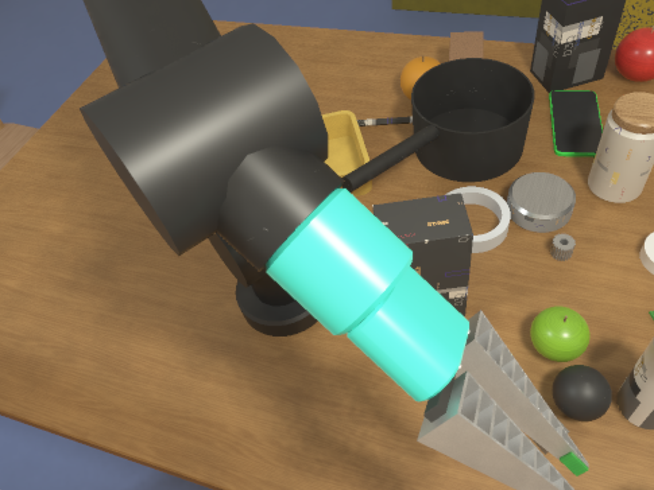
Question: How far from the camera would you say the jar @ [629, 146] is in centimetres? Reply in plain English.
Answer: The range from the camera to the jar @ [629, 146] is 66.3 cm.

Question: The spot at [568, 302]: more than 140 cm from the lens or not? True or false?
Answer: false

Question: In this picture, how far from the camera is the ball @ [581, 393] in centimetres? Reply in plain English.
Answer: The ball @ [581, 393] has a depth from the camera of 54.4 cm.

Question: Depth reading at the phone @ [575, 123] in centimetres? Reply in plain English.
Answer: By my estimate, the phone @ [575, 123] is 83.6 cm from the camera.

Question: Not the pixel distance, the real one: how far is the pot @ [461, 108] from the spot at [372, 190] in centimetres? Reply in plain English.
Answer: The distance separating the pot @ [461, 108] and the spot at [372, 190] is roughly 22.1 cm.

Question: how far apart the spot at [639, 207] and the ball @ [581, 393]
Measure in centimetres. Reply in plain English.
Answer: A string stretched from the spot at [639, 207] to the ball @ [581, 393] would measure 32.0 cm.

